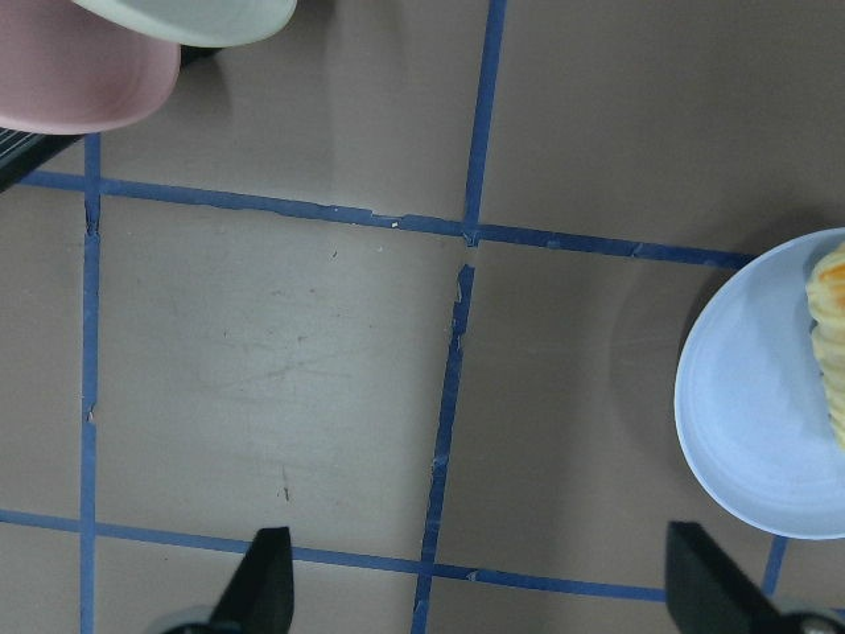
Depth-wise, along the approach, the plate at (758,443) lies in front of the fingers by 0.24 metres.
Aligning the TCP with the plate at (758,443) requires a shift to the right.
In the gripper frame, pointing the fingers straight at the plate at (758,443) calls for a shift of 0.21 metres right and 0.05 metres down.
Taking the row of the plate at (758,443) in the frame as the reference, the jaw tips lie below it.
